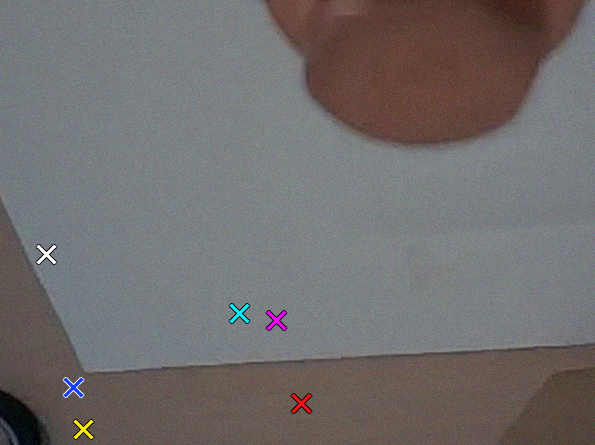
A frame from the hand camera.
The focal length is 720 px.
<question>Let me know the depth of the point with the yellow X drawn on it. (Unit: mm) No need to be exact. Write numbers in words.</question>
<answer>Three hundred millimetres</answer>
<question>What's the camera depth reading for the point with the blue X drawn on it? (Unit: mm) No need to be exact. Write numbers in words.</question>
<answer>Three hundred four millimetres</answer>
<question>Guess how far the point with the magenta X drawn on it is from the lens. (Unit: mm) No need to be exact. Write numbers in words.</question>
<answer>Two hundred ninety-seven millimetres</answer>
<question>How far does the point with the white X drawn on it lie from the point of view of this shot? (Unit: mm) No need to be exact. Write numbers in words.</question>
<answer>Three hundred eleven millimetres</answer>
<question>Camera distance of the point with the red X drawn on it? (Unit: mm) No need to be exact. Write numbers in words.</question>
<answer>Three hundred four millimetres</answer>
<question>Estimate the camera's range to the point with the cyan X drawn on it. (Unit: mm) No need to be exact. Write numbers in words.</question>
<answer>Two hundred ninety-nine millimetres</answer>
